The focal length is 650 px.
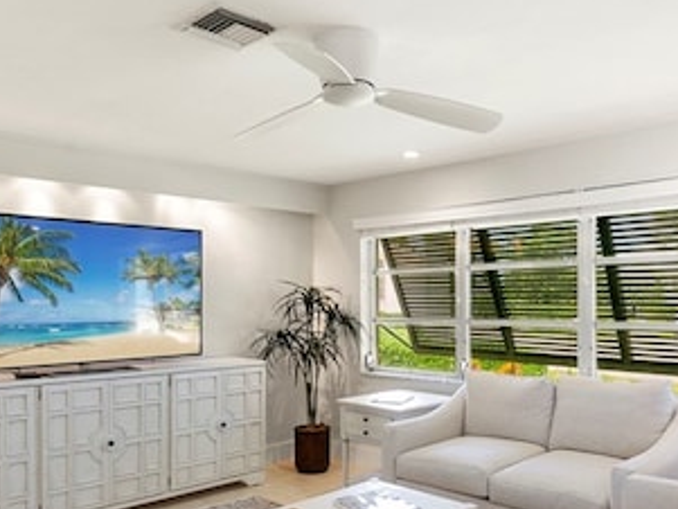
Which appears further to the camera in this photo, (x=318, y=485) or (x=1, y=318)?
(x=318, y=485)

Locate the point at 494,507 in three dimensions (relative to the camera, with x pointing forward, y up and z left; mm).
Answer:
(3278, -1336, -821)

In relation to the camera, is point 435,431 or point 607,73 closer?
point 607,73

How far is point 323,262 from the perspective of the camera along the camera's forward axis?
19.6ft

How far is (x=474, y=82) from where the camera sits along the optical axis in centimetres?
309

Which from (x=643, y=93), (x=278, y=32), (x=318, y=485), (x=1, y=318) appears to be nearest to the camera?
(x=278, y=32)

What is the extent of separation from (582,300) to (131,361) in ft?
10.3

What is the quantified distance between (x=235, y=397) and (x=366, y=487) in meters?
1.94

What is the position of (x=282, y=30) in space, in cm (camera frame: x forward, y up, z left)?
(253, 84, 21)

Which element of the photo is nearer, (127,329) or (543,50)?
(543,50)

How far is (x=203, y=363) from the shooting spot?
481cm

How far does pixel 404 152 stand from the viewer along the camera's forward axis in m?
4.56

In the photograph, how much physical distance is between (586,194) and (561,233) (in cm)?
35

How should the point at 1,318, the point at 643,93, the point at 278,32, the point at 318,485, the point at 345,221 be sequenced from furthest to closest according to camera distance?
1. the point at 345,221
2. the point at 318,485
3. the point at 1,318
4. the point at 643,93
5. the point at 278,32

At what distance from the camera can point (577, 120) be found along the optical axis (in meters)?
3.76

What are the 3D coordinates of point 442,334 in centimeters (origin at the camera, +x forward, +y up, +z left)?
(519, -66, -85)

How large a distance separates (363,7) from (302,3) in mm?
213

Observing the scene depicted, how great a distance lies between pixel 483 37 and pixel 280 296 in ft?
11.6

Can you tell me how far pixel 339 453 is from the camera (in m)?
5.58

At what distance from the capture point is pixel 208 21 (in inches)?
96.5

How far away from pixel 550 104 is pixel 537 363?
6.43 ft

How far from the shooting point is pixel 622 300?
4.10 m

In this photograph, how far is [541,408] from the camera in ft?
12.7
